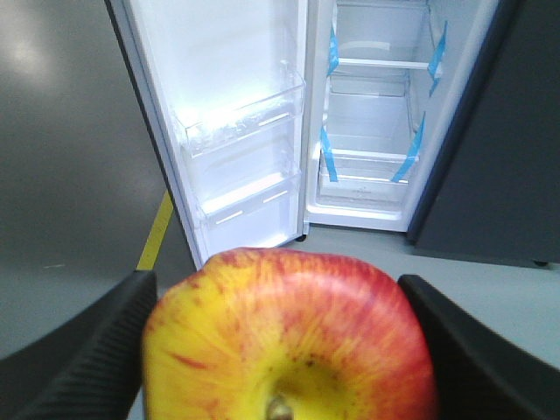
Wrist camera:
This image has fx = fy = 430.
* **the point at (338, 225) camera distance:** 1.59 meters.
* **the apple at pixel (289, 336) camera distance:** 0.09 meters.
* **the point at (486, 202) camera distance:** 1.26 meters.
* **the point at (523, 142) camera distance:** 1.07 meters.
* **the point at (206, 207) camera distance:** 1.10 meters.
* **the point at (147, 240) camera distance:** 1.56 meters.
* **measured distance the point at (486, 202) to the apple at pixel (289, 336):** 1.31 meters.
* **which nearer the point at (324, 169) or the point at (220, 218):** The point at (220, 218).
